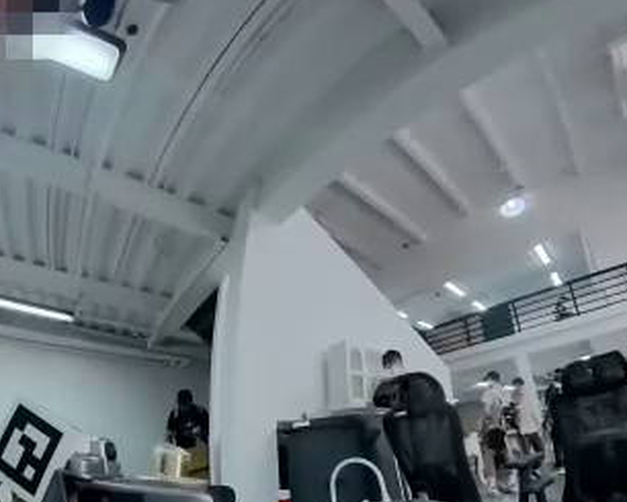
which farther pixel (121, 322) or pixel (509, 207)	pixel (509, 207)
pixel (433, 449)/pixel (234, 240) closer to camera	pixel (433, 449)
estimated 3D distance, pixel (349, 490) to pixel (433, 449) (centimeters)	50
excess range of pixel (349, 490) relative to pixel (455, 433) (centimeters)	25
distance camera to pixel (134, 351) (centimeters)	417
